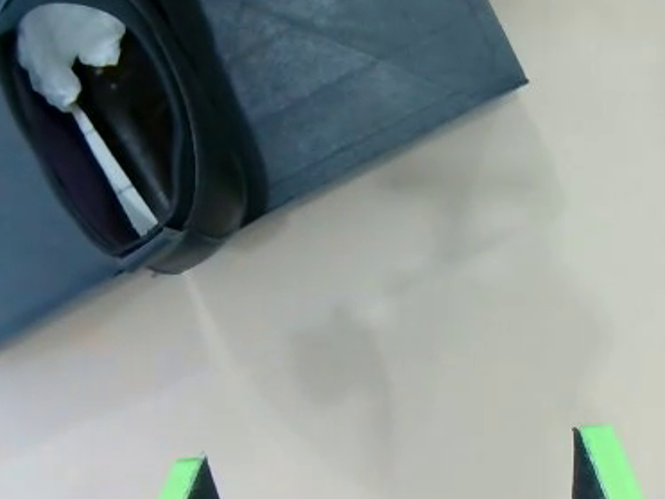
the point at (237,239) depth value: 15.3 in
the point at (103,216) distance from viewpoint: 10.7 in
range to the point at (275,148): 12.5 in
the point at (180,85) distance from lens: 9.1 in
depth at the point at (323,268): 14.9 in
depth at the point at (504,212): 14.1 in
